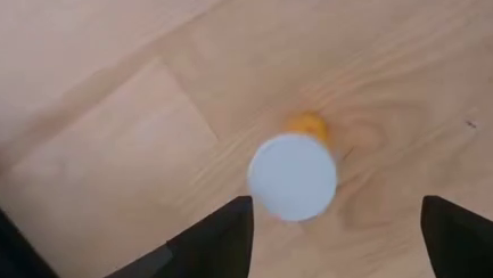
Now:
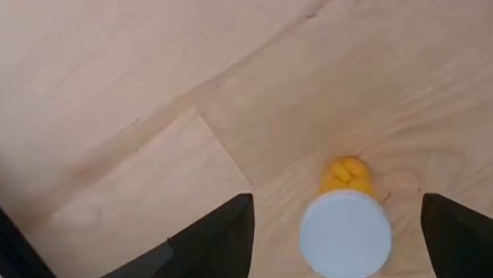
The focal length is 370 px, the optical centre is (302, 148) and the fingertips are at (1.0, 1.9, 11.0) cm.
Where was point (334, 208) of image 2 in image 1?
[288, 144]
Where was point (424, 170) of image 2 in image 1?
[386, 125]
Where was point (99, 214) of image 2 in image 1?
[63, 166]
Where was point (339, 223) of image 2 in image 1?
[293, 159]
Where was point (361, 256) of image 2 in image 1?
[309, 196]
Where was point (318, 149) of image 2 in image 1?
[281, 103]
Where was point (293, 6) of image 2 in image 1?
out of view
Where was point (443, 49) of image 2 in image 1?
[407, 5]
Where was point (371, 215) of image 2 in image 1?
[319, 156]
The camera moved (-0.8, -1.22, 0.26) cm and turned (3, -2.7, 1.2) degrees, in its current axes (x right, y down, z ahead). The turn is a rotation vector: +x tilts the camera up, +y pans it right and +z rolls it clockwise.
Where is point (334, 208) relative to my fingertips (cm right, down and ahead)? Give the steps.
Match in image 1: (288, 144)
Lens distortion: small
Corrected for the turn = (288, 144) rotated by (-3, 2.7, -1.2) degrees = (306, 163)
Disparity in y = 163 - 208 = -45 px
Pixels from centre = 163 - 148 = 15 px
Depth = (focal length * move down - pixels from centre * move ahead) / disparity = (370 * (-1.22) - 15 * 0.26) / (-45) = (-451.4 - 3.9) / (-45) = -455.3 / (-45) = 10.1 cm
Right of the camera = (x - centre x) * depth / focal length = (334 - 302) * 10.1 / 370 = 0.9 cm
Down from the camera = (y - centre y) * depth / focal length = (208 - 148) * 10.1 / 370 = 1.6 cm
From the fingertips = (right, down, depth) - fingertips = (0.9, 1.6, 10.1) - (1.0, 1.9, 11.0) = (-0.1, -0.3, -0.9) cm
Would closing now pinch that exact spot? yes
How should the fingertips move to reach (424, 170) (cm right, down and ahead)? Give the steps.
Match in image 1: (386, 125)
Lens distortion: small
Corrected for the turn = (386, 125) rotated by (-3, 2.7, -1.2) degrees = (404, 142)
Disparity in y = 142 - 170 = -28 px
Pixels from centre = 142 - 148 = -6 px
Depth = (focal length * move down - pixels from centre * move ahead) / disparity = (370 * (-1.22) - (-6) * 0.26) / (-28) = (-451.4 - (-1.56)) / (-28) = -449.84 / (-28) = 16.1 cm
Right of the camera = (x - centre x) * depth / focal length = (424 - 302) * 16.1 / 370 = 5.3 cm
Down from the camera = (y - centre y) * depth / focal length = (170 - 148) * 16.1 / 370 = 1.0 cm
From the fingertips = (right, down, depth) - fingertips = (5.3, 1.0, 16.1) - (1.0, 1.9, 11.0) = (4.3, -0.9, 5.1) cm
Would closing now pinch that exact spot? no
